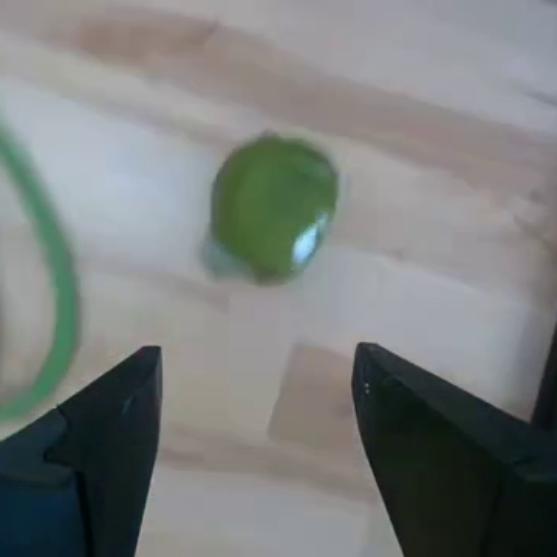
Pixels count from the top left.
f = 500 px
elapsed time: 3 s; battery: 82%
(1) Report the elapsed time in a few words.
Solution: 3 seconds
(2) What's the remaining forward stroke to the small green lime at <274, 208>? Use cm. Answer in a sentence.
Solution: The small green lime at <274, 208> lies ahead of the gripper tips, along the gripper axis, by 8.2 centimetres.
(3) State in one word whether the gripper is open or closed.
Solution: Open
(4) gripper has to go right for the small green lime at <274, 208>?
Solution: yes
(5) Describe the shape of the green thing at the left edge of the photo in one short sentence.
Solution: It is a thin, curved band, like part of a ring.
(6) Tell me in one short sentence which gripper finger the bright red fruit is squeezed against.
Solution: The fruit is green rather than red, and it isn't touching either finger.
